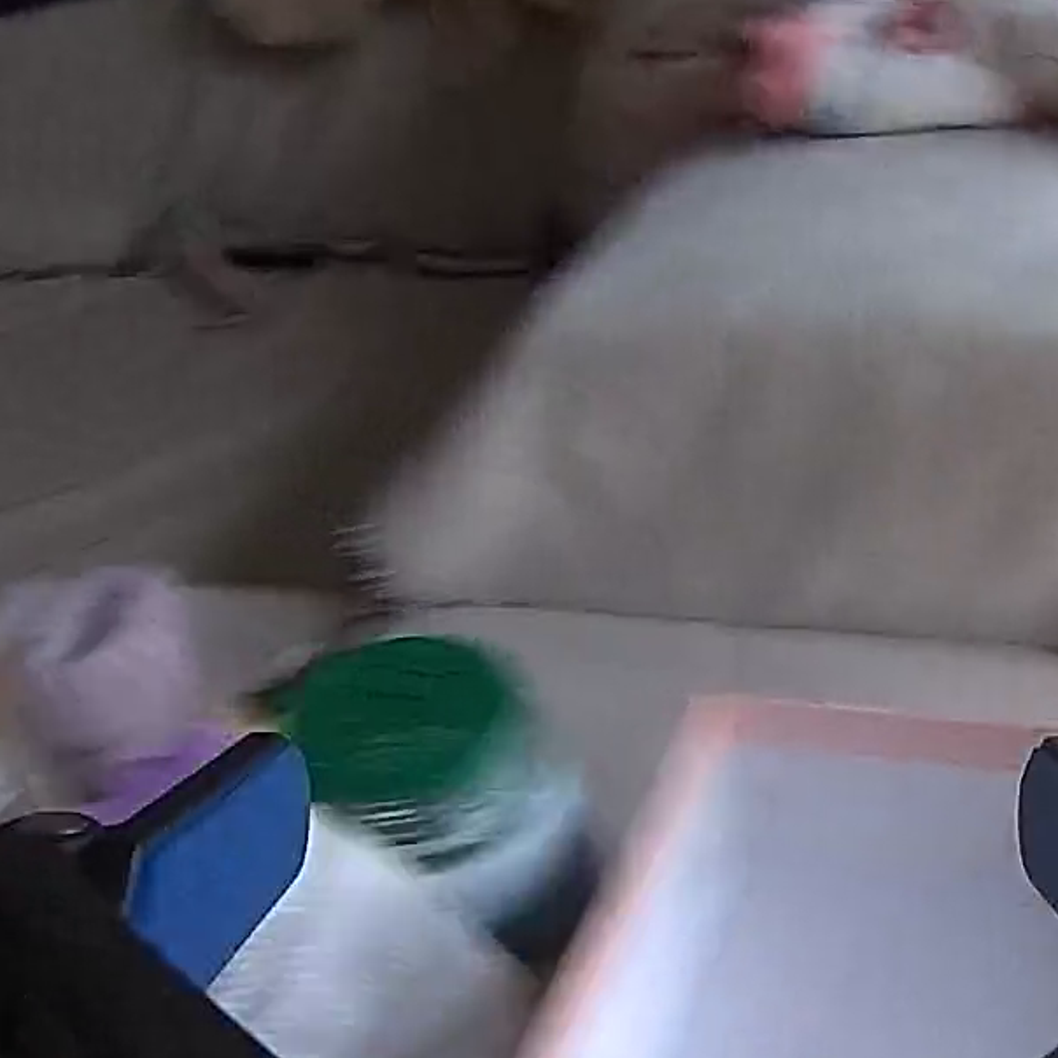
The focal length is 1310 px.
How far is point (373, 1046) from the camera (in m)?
0.278
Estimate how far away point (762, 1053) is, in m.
0.304
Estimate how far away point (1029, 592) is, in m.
0.403
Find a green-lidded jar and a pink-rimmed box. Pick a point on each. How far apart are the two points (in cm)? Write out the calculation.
Green-lidded jar: at (423, 743), depth ≈ 31.1 cm
Pink-rimmed box: at (820, 925), depth ≈ 34.0 cm
Offset in the image plane ≈ 11.8 cm
Depth offset = 34.0 - 31.1 = 2.9 cm
Total distance = √(offset in the image plane² + depth offset²) = √(11.8² + 2.9²) = 12.2 cm
